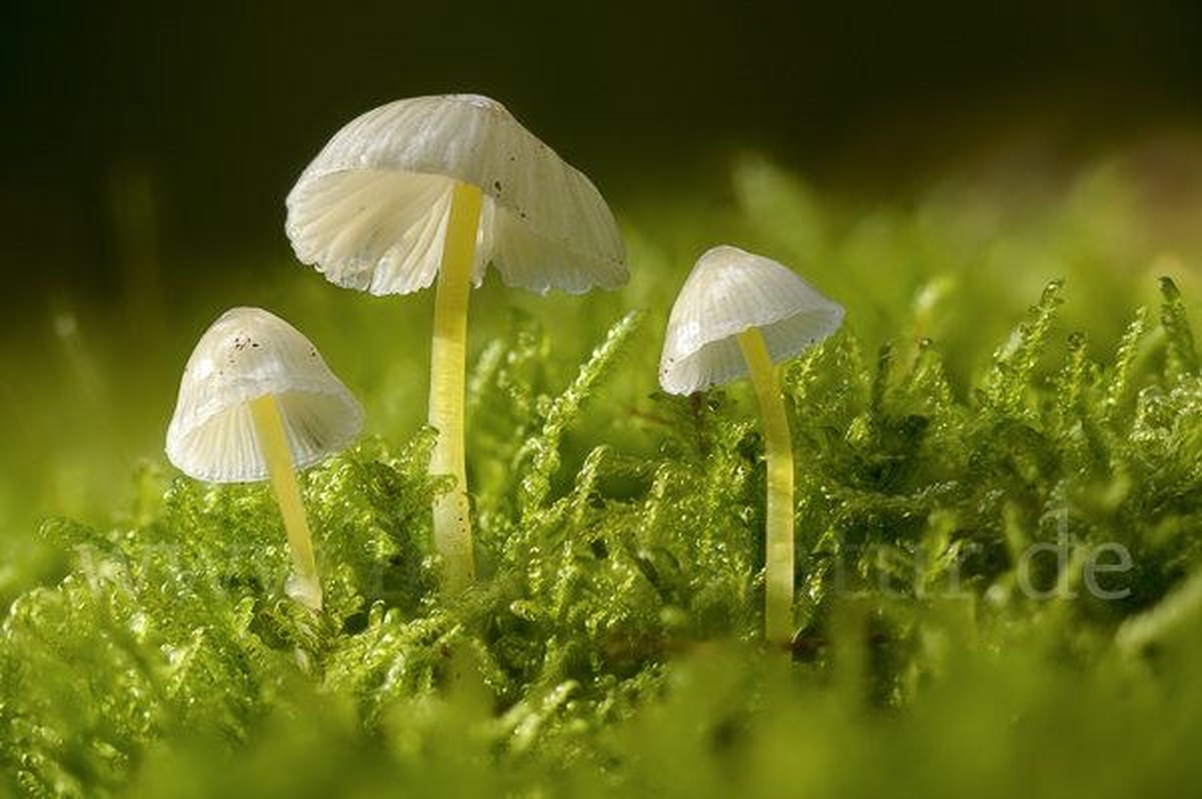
Estimate the mushroom @ (451,235)'s real width, not how big it looks in the image. Give it in cm. Tell me briefly.

I'd put it at 1.5 cm.

